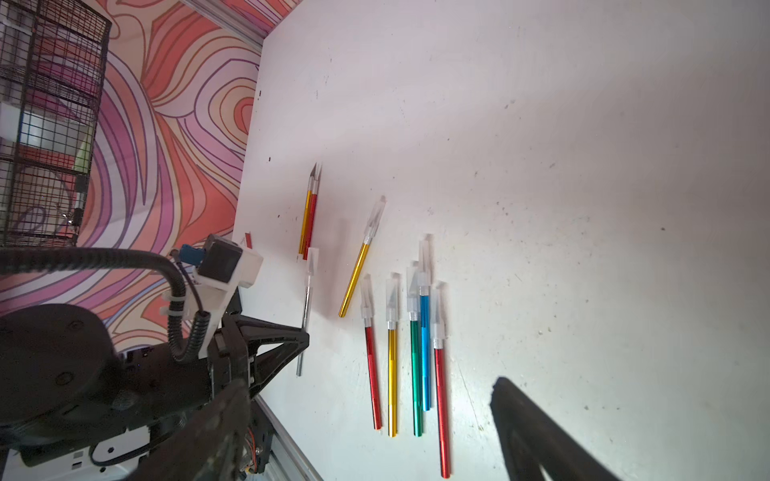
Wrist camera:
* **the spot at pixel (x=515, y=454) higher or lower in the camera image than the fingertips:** lower
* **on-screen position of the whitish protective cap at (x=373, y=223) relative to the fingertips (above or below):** above
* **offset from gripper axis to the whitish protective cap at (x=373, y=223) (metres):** 0.001 left, 0.037 down
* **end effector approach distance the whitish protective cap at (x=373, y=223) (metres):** 0.231
